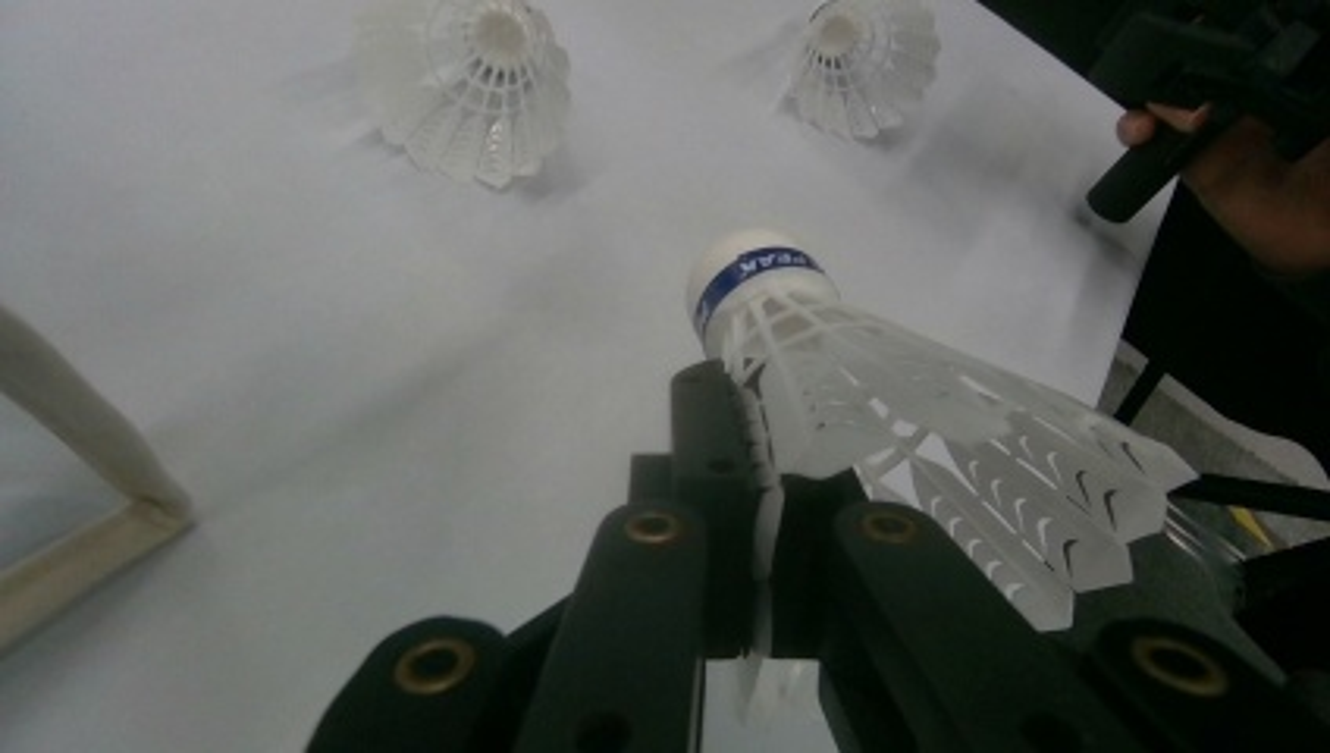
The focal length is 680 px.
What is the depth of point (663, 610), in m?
0.060
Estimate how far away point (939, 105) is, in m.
0.364
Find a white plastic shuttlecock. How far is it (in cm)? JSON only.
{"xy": [459, 58], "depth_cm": 23.1}
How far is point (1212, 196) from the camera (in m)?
0.306
